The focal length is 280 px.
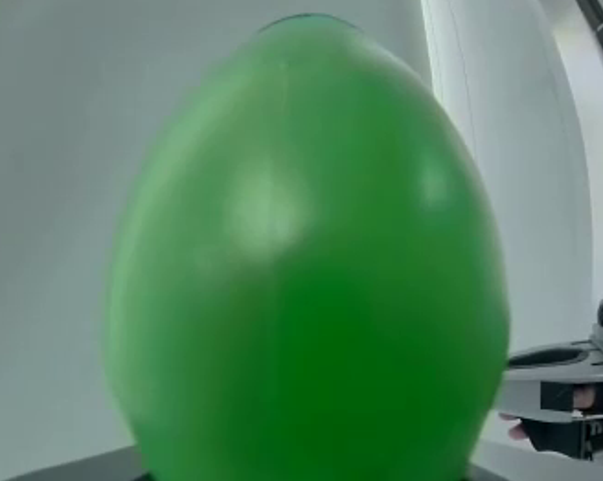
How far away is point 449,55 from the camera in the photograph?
0.441m

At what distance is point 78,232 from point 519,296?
53.6cm

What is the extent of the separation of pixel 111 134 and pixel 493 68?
1.780 ft

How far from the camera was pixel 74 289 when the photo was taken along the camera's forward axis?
0.252 metres

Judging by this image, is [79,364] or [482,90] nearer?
[79,364]

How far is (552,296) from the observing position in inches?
10.53

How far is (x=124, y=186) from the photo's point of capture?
0.926ft

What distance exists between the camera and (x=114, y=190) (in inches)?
10.96

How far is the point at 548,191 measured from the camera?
288 mm

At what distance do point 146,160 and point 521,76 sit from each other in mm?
517

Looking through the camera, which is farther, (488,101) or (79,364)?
(488,101)

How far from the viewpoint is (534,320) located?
0.920ft

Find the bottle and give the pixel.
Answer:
(304,316)

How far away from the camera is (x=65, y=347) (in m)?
0.239

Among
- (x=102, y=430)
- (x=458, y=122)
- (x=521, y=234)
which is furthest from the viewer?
(x=458, y=122)

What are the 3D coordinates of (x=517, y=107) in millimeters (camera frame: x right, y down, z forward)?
(307, -208, 331)

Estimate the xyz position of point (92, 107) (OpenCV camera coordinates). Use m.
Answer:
(-0.238, -0.161, 0.275)

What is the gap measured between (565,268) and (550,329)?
3.14 inches
